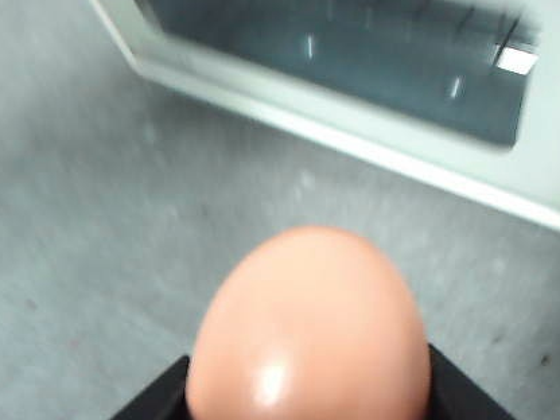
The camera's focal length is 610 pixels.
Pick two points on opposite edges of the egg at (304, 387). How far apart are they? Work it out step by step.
True span: about 3.8 cm
Edge pixels: (186, 389), (428, 385)
Apparent span = sqrt((428 - 186)^2 + (389 - 385)^2) = 242 px
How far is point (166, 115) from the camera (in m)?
0.430
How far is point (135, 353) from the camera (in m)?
0.353
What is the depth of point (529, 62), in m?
0.229
